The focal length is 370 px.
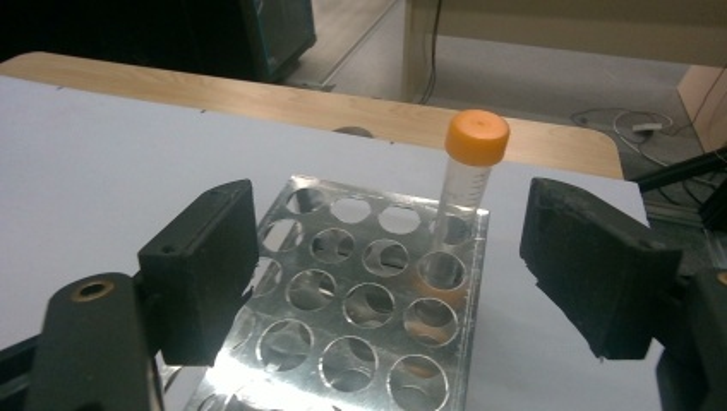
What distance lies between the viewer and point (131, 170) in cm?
32.1

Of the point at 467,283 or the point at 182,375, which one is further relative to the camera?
the point at 182,375

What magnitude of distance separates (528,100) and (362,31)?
1.153 m

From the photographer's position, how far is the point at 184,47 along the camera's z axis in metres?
1.341

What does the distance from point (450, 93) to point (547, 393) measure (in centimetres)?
170.9

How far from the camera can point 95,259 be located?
0.254 meters

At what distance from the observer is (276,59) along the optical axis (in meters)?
1.692

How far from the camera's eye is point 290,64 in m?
1.831

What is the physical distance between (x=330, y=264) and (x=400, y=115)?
0.913 feet

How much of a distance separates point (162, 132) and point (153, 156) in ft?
0.127

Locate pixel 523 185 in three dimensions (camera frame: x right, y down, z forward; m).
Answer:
(0.127, -0.015, 0.293)

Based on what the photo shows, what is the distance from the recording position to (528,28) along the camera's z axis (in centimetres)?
123.9

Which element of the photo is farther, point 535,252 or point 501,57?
point 501,57

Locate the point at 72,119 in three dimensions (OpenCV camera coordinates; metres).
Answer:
(-0.301, -0.090, 0.383)

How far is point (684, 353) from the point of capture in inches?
2.51

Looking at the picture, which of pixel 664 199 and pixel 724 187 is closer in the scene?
pixel 724 187

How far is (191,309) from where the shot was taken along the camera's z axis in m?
0.070
